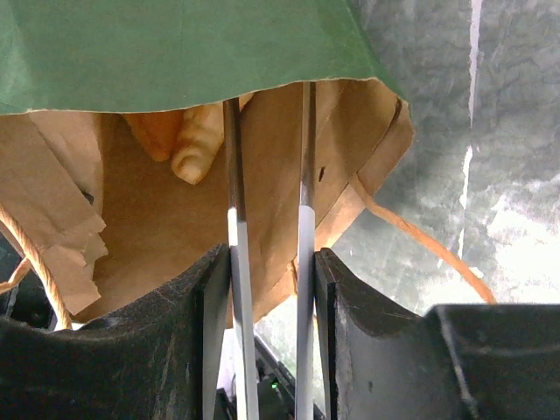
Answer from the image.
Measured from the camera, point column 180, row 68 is 123 mm away.
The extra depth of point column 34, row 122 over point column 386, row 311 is 119 mm.
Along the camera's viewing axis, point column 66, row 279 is 207 mm out.
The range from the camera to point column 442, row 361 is 35 mm.
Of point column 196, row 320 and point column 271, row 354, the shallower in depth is point column 196, row 320.
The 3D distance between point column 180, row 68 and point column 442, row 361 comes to 116 mm.
